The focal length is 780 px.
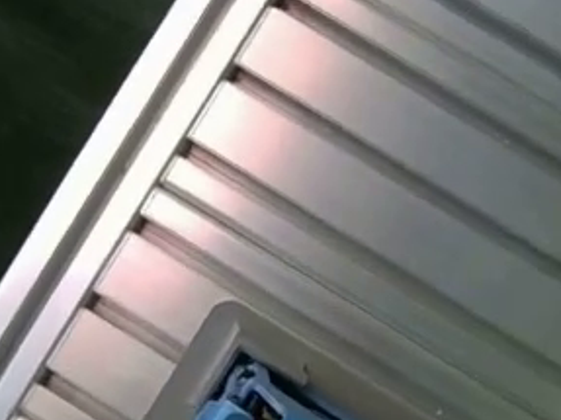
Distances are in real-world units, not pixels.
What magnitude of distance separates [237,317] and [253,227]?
4.1 cm

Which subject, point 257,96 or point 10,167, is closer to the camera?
point 257,96

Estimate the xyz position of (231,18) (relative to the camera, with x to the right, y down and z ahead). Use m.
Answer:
(-0.022, -0.085, 0.353)

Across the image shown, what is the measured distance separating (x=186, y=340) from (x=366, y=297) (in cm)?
8.1

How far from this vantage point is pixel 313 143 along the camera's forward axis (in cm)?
34.8

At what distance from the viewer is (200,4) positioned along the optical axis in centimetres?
35.2

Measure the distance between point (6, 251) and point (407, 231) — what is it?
0.924m

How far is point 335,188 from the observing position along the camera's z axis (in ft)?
1.134

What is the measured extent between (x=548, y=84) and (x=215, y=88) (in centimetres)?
14.8

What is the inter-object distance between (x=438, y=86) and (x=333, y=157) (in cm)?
5.7

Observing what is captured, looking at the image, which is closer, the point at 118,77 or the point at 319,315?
the point at 319,315

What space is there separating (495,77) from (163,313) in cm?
18.1

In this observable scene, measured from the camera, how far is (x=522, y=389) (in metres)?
0.339

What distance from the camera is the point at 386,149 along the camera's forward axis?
34.8 cm

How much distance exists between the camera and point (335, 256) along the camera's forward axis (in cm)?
34.3

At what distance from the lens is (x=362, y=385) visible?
33.1 cm

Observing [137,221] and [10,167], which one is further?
[10,167]

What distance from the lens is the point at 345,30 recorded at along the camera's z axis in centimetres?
35.5

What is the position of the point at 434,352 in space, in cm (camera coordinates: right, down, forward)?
(6.8, 6.3, 33.9)

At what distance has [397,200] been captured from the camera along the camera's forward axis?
0.346 m

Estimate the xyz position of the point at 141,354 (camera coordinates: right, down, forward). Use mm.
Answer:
(-61, 64, 335)
